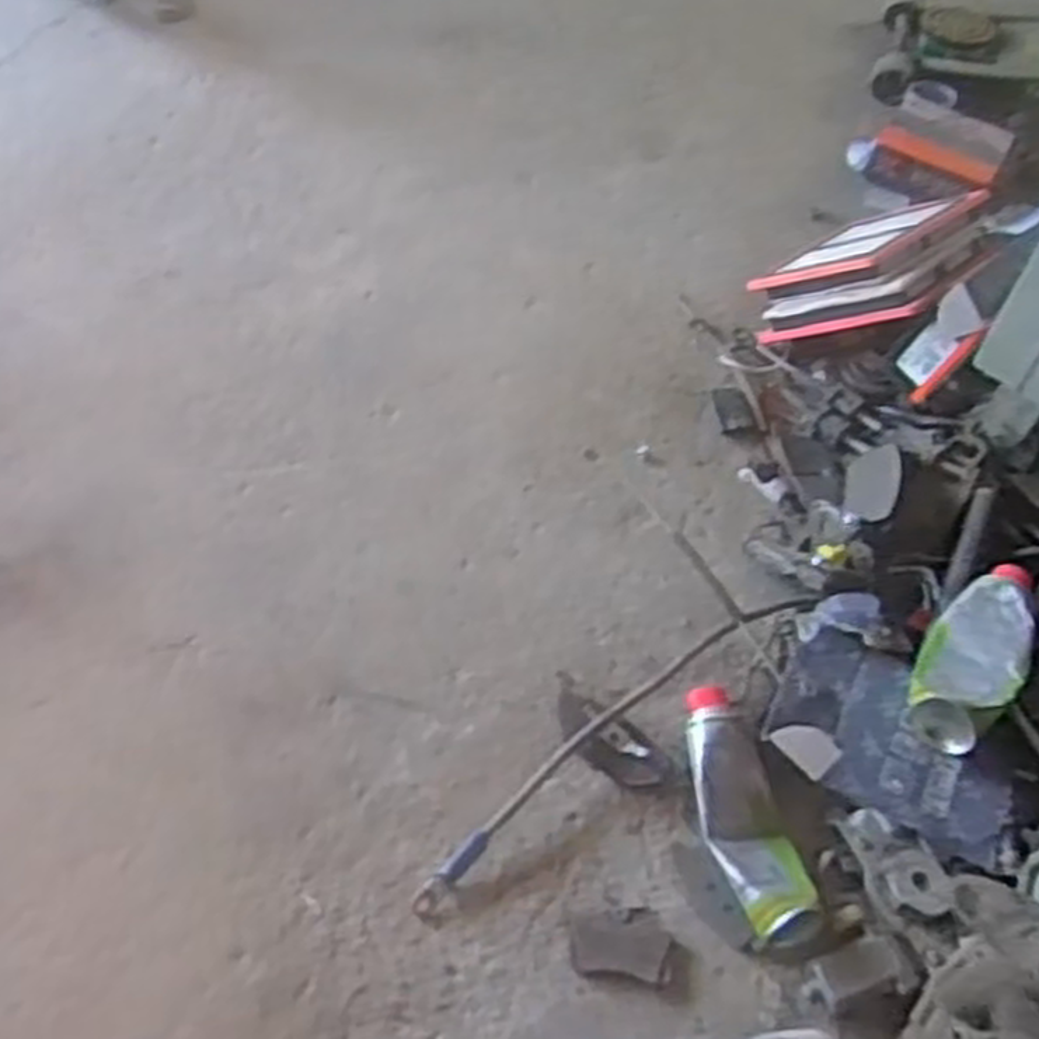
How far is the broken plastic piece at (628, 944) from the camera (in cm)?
88.9
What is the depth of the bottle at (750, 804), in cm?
94.8
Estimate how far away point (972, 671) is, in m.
0.949
